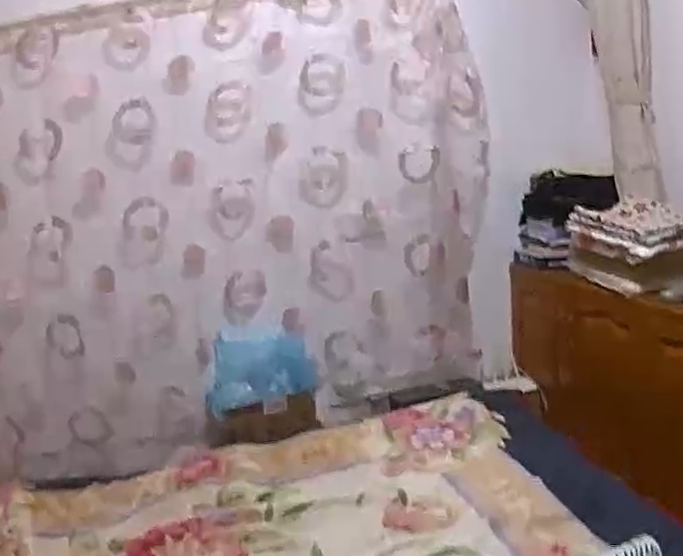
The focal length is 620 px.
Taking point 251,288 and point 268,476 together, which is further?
point 251,288

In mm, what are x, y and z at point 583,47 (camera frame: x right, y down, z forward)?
(904, -973, 2221)

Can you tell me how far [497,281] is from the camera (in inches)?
90.88

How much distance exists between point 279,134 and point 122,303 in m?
0.752

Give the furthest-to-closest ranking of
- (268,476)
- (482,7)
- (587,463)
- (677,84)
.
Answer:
(482,7) > (677,84) > (268,476) > (587,463)

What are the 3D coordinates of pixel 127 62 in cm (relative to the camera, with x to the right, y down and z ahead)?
(-72.2, -73.6, 187.2)

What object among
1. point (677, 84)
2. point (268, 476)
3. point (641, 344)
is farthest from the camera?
point (677, 84)

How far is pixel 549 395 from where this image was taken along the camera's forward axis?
2.134m

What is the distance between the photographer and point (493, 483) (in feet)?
3.813

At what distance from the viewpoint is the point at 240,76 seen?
197.7 cm

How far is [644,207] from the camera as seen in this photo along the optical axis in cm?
182.7

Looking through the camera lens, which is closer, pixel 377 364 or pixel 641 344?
pixel 641 344

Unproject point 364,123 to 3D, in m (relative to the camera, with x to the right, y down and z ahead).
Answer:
(0.063, -0.538, 2.090)

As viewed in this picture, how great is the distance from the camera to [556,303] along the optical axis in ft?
6.671

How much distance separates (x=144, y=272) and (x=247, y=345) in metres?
0.438

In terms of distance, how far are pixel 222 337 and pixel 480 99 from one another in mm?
1240

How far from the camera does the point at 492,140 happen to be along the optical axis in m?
2.220

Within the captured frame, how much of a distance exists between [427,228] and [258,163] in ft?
2.074

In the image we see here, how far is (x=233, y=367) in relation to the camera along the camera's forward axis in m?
2.053

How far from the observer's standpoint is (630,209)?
1816 mm

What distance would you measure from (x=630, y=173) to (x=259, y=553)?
1729 mm

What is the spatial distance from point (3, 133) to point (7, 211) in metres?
0.258

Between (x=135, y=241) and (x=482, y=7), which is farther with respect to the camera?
(x=482, y=7)
